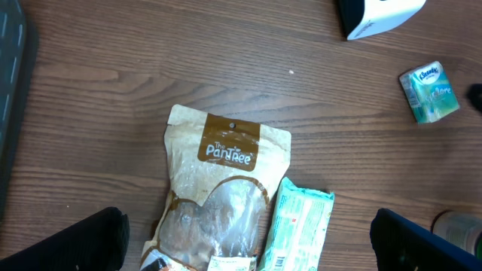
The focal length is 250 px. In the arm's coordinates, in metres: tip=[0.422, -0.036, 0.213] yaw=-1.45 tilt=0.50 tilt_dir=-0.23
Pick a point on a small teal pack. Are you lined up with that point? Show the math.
Small teal pack: pixel (425, 83)
Spot straight below the gripper: (211, 167)
Gap right in the image ≈ 0.293 m
Gap up in the image ≈ 0.114 m
Image right, in the arm's axes = (cos(yaw), sin(yaw)) = (cos(-1.45), sin(-1.45)) = (0.121, -0.993)
Image up, in the arm's axes = (-sin(yaw), cos(yaw)) = (0.993, 0.121)
Move = gap right · image right + gap up · image up = 0.293 · (0.121, -0.993) + 0.114 · (0.993, 0.121) = (0.149, -0.277) m
New position = tip + move = (0.422, -0.036) + (0.149, -0.277) = (0.571, -0.313) m
Length of the move = √(0.149² + (-0.277)²) = 0.315 m
Lined up (within 0.02 m)? 0.315 ≥ 0.02, so no
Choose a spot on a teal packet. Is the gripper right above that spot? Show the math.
Teal packet: pixel (303, 207)
Spot straight below the gripper: (211, 167)
Gap right in the image ≈ 0.115 m
Gap up in the image ≈ -0.051 m
Image right, in the arm's axes = (cos(yaw), sin(yaw)) = (cos(-1.45), sin(-1.45)) = (0.121, -0.993)
Image up, in the arm's axes = (-sin(yaw), cos(yaw)) = (0.993, 0.121)
Move = gap right · image right + gap up · image up = 0.115 · (0.121, -0.993) + (-0.051) · (0.993, 0.121) = (-0.037, -0.120) m
New position = tip + move = (0.422, -0.036) + (-0.037, -0.120) = (0.385, -0.156) m
Length of the move = √((-0.037)² + (-0.120)²) = 0.126 m
Lined up (within 0.02 m)? 0.126 ≥ 0.02, so no
